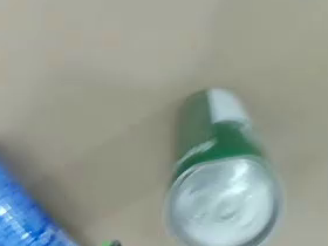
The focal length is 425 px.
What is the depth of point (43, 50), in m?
0.286
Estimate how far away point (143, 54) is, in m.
0.293
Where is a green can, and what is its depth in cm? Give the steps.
Pixel: (220, 188)
Opposite edges: (173, 168), (276, 177)
Size in pixels = sqrt((276 - 173)^2 + (177 - 168)^2) = 103 px
Physical size: about 4.5 cm
Distance = focal length * physical size / size in pixels = 425 * 4.5 / 103 = 18.6 cm
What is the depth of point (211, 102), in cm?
27.0
